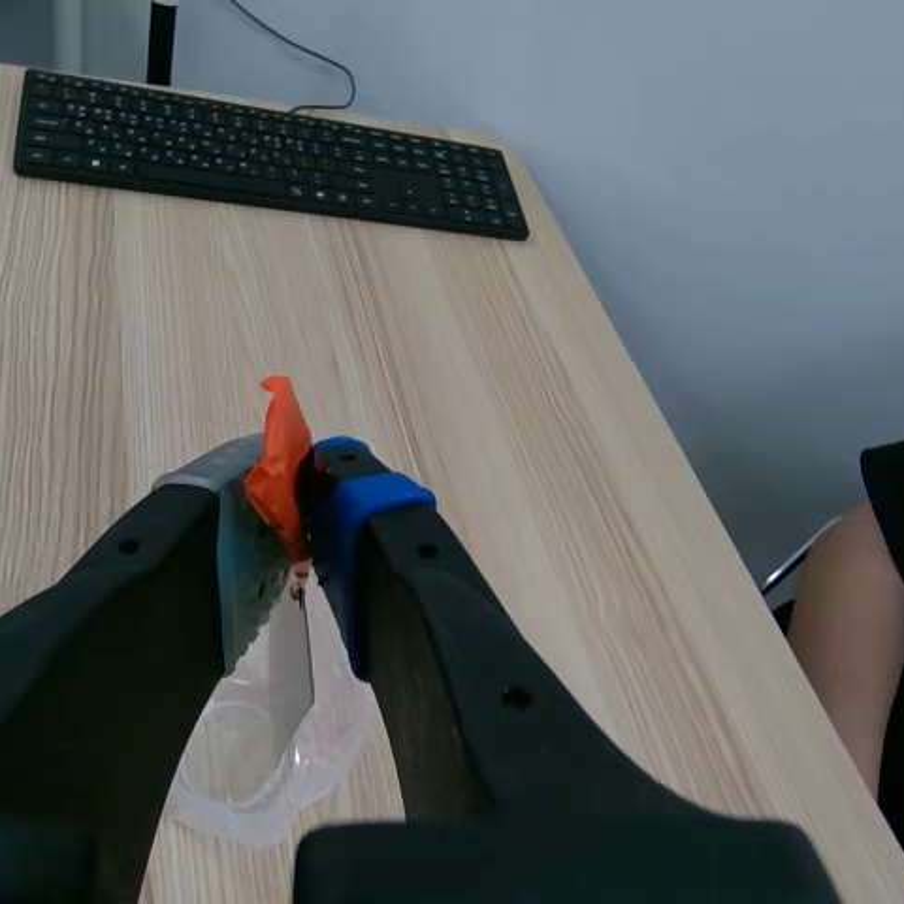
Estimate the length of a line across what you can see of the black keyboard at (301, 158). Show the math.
Real span ≈ 41.4 cm
Endpoints: (17, 121), (513, 186)
Apparent span = √((513 - 17)² + (186 - 121)²) = 500 px
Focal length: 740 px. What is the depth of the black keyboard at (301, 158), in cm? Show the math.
Distance = focal length × real span / apparent span = 740 × 41.4 / 500 = 61.3 cm
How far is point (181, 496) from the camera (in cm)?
10.3
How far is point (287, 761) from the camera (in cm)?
33.7
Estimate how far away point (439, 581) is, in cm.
8.3
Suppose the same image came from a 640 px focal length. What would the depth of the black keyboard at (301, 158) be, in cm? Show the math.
Distance = focal length × real span / apparent span = 640 × 41.4 / 500 = 53.0 cm
